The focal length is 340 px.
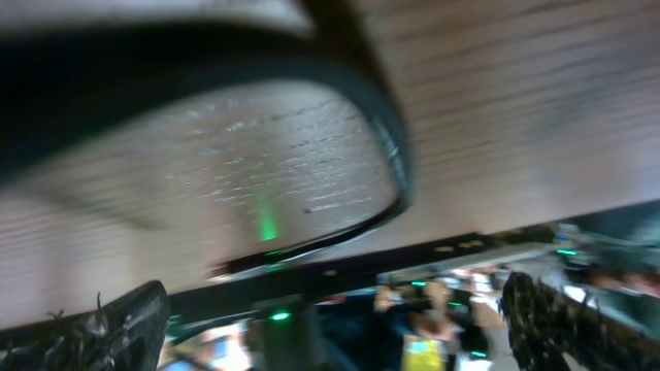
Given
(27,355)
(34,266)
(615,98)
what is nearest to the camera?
(27,355)

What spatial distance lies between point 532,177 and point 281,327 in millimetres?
244

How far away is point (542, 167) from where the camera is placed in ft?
0.471

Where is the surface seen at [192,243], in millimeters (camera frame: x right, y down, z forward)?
(-60, 26, 148)

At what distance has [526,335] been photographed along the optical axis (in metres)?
0.084

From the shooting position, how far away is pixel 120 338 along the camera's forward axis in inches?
2.93

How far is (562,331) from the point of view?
7.1cm

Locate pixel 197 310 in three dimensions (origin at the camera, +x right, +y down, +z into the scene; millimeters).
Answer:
(-121, 119, 311)

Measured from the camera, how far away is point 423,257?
32.3 cm

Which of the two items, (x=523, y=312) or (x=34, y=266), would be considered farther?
(x=34, y=266)

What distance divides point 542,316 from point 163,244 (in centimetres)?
13.3

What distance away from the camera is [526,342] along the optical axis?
0.084 metres

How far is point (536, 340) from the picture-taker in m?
0.081

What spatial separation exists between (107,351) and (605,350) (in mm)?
98

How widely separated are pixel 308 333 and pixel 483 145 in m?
0.268

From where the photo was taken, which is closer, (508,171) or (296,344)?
(508,171)

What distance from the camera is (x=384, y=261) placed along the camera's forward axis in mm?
326

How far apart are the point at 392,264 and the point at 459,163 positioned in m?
0.230

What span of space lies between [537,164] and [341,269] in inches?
8.77

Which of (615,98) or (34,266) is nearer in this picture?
(615,98)

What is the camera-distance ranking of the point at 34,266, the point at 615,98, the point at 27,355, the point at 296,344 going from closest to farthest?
the point at 27,355 < the point at 615,98 < the point at 34,266 < the point at 296,344

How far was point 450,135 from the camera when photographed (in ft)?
0.282

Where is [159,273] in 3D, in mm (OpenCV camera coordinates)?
(-105, 57, 209)
